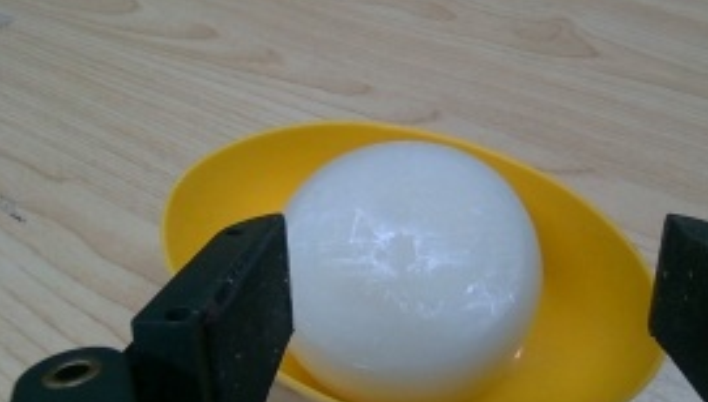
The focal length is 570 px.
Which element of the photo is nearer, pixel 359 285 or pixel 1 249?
pixel 359 285

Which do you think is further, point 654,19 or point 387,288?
point 654,19

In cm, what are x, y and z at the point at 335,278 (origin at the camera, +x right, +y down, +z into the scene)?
(-0.4, 1.7, 12.6)

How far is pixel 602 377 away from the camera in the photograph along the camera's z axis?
123 millimetres

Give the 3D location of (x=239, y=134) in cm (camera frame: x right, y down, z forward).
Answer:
(-4.6, -2.7, 24.1)

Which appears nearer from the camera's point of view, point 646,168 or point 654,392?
point 654,392

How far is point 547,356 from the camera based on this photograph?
0.458 feet

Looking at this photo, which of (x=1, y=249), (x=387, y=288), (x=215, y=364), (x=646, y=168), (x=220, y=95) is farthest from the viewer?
(x=220, y=95)

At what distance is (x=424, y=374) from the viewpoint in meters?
0.118

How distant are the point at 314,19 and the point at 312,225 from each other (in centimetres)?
16.9

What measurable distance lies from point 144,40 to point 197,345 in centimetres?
24.6

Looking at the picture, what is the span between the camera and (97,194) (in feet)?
0.767

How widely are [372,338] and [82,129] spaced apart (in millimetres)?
188

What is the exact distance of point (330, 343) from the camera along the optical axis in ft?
0.402

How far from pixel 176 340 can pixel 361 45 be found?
8.37 inches

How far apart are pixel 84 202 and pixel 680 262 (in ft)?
0.701

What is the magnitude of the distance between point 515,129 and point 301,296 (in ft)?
0.431

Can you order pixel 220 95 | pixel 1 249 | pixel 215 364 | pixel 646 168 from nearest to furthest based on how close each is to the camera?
pixel 215 364 → pixel 646 168 → pixel 1 249 → pixel 220 95

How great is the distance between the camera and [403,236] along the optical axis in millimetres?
127

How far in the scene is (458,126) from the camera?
22.7 centimetres

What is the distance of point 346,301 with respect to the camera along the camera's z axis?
0.123 meters

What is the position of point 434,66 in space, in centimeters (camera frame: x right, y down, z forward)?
(3.6, -5.8, 24.8)

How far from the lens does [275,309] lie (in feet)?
0.291
